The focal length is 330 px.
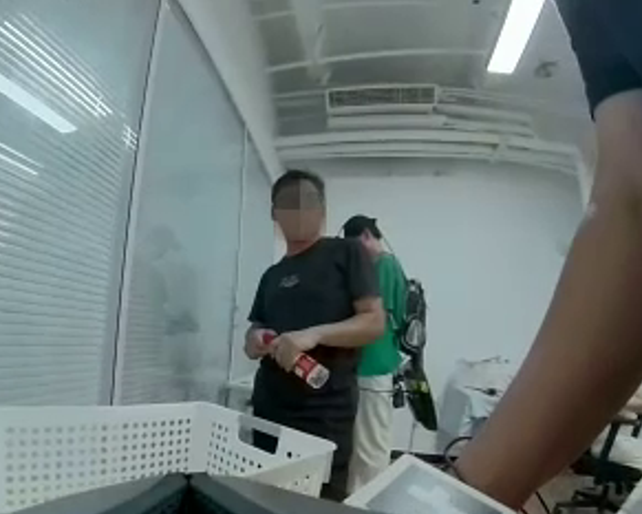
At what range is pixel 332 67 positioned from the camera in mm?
2852

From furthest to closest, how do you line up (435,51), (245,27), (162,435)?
(435,51) > (245,27) > (162,435)

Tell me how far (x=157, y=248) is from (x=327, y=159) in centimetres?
256.5

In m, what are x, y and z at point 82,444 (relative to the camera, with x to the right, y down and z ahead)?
(-0.292, 0.245, 0.309)

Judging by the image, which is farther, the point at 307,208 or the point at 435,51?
the point at 435,51

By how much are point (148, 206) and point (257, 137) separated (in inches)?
59.26

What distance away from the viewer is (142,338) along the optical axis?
871 millimetres

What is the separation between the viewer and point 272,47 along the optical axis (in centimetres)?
265.6

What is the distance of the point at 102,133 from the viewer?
72.4 centimetres

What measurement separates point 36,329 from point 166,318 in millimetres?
537

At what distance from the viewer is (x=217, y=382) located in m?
1.50

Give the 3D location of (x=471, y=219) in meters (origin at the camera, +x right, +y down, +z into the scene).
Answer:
(1.368, -0.351, 3.202)

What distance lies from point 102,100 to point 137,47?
29.9 cm

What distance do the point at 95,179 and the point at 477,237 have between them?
3152mm

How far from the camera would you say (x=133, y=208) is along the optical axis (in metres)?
0.83

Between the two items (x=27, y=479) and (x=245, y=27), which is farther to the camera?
(x=245, y=27)

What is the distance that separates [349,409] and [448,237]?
2.54 m

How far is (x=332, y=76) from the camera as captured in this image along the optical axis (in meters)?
2.94

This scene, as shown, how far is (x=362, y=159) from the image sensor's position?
331.2 centimetres

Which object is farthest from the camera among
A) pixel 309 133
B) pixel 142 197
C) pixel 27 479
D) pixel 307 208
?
pixel 309 133

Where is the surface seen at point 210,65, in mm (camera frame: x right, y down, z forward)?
(-467, -959, 1500)

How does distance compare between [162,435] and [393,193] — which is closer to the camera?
[162,435]

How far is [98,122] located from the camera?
70.7 centimetres
